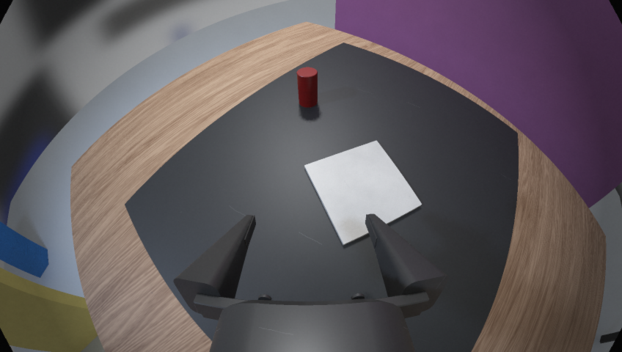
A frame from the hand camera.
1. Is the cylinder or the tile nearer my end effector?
The tile
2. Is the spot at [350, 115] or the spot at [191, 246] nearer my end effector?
The spot at [191, 246]
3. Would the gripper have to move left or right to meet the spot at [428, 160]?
Right
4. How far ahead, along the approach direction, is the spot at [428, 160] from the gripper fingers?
11.5 cm
